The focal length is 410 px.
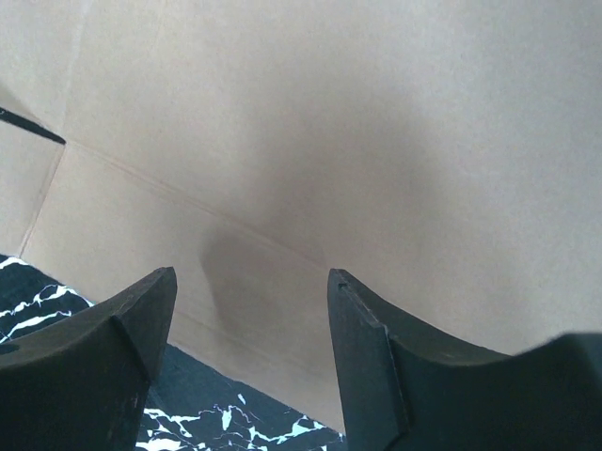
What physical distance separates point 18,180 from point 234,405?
149 mm

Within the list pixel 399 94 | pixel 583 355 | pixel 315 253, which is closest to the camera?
pixel 583 355

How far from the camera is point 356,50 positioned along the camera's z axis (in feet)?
0.470

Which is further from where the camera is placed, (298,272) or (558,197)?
(298,272)

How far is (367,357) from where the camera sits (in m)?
0.094

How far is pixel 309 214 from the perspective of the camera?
0.163 meters

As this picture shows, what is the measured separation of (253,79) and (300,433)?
0.531ft

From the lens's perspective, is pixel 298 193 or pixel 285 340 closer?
pixel 298 193

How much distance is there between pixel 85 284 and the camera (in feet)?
0.629

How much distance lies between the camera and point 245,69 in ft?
0.495

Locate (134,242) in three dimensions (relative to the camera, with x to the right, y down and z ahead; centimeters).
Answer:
(-7.6, 0.8, 18.0)

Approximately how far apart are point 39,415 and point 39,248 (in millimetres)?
160

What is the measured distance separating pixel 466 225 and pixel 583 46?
0.066 m

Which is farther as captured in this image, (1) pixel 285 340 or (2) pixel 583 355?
(1) pixel 285 340

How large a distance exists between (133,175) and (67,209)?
4.0 centimetres

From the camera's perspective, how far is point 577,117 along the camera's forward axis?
0.457ft

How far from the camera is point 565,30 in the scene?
13.3 centimetres

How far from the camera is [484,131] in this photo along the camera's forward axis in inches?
5.68

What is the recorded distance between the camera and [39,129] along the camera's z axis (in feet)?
0.561

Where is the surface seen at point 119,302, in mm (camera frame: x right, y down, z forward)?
(-48, 20, 103)

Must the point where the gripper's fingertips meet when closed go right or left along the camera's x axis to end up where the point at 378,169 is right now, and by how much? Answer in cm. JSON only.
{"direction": "right", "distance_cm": 4.8}

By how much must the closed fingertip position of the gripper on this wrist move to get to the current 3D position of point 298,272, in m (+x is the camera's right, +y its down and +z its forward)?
(0.018, 0.001, 0.023)

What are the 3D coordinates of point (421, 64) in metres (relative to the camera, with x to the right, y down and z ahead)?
(0.041, -0.055, 0.141)

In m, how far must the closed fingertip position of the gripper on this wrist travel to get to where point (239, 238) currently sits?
0.028

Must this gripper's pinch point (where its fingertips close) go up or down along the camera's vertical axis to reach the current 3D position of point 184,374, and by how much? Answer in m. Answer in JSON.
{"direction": "down", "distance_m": 0.055}

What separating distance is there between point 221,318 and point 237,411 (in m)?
0.051

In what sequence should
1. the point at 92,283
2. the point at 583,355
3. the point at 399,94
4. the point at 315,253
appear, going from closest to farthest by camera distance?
the point at 583,355, the point at 399,94, the point at 315,253, the point at 92,283
